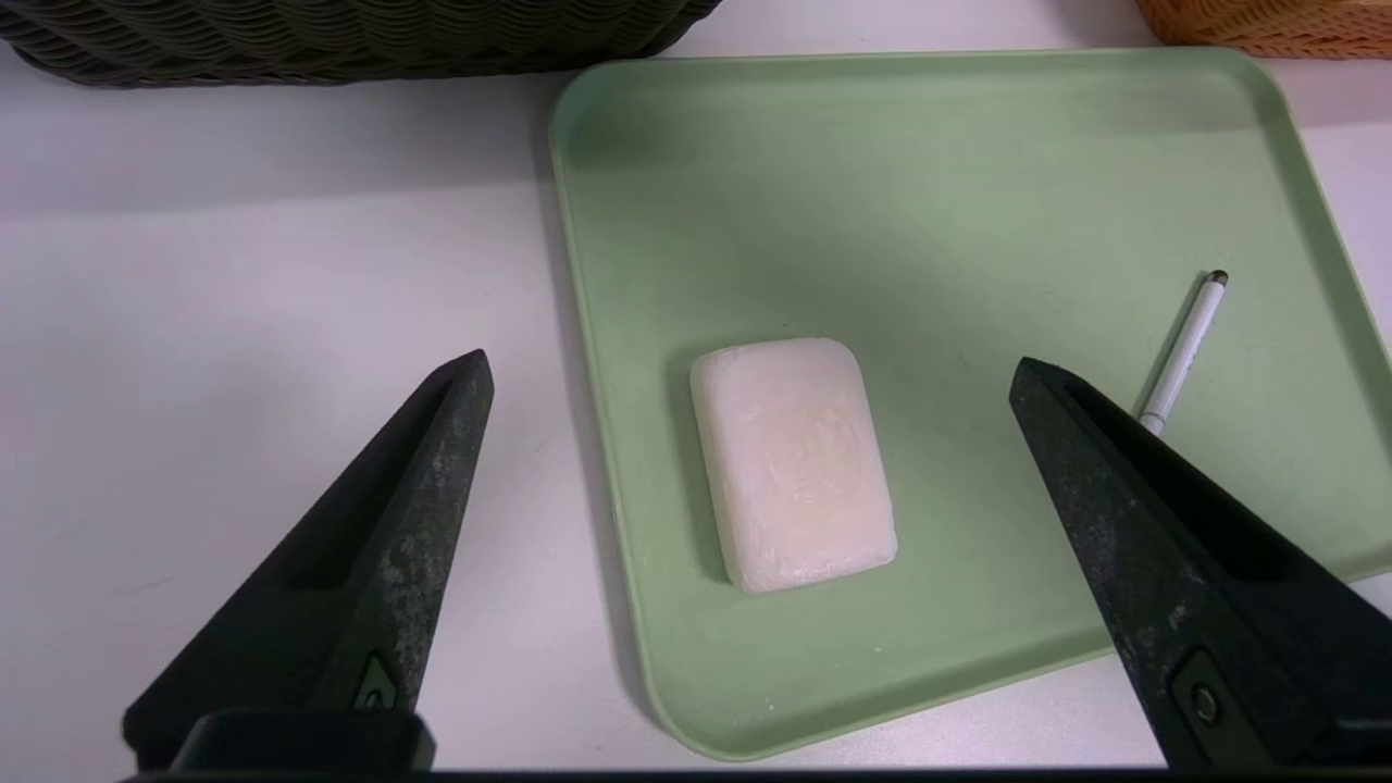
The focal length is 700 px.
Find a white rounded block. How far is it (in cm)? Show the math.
Pixel: (794, 462)
Edge pixels: (769, 342), (818, 582)
Apparent span = √((818 − 769)² + (582 − 342)²) = 245 px
Actual span ≈ 8.5 cm
Distance = focal length × actual span ÷ apparent span = 700 × 8.5 ÷ 245 = 24.3 cm
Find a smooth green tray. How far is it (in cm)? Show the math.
Pixel: (979, 175)
Edge pixels: (936, 53), (1041, 673)
Apparent span = √((1041 − 936)² + (673 − 53)²) = 629 px
Actual span ≈ 27.7 cm
Distance = focal length × actual span ÷ apparent span = 700 × 27.7 ÷ 629 = 30.8 cm
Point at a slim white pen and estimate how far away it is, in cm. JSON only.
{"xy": [1184, 353], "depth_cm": 31.4}
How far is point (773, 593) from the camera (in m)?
0.26
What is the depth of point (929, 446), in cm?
28.6
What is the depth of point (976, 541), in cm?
28.0
